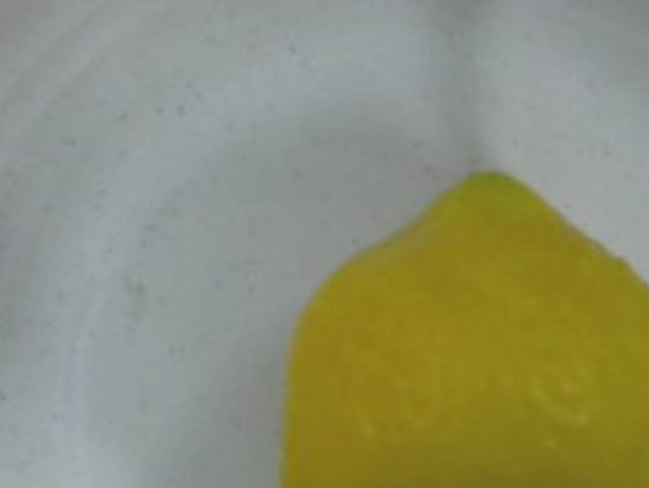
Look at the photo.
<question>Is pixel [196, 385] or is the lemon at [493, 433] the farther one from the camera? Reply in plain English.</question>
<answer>Measured from the camera, the farther of pixel [196, 385] and the lemon at [493, 433] is pixel [196, 385].</answer>
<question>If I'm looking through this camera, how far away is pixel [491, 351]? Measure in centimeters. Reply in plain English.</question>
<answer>The depth of pixel [491, 351] is 12.3 centimeters.</answer>
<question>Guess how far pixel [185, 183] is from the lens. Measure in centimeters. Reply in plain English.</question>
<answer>Pixel [185, 183] appears at a camera distance of 17.4 centimeters.</answer>
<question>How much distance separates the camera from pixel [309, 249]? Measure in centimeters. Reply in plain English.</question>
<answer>Measured from the camera, pixel [309, 249] is 17.5 centimeters away.</answer>
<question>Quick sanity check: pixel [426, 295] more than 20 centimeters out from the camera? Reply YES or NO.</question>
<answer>NO</answer>
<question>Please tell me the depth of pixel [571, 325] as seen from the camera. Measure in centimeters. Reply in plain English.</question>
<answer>The distance from the camera to pixel [571, 325] is 12.5 centimeters.</answer>
